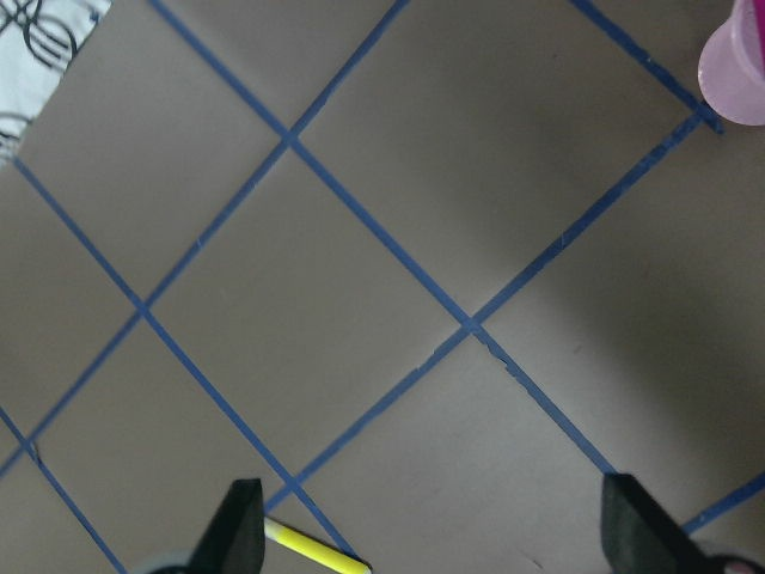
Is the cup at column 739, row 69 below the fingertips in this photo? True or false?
false

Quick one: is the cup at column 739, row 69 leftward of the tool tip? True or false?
false

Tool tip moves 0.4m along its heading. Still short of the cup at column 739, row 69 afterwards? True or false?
false

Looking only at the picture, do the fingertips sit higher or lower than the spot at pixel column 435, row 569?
higher

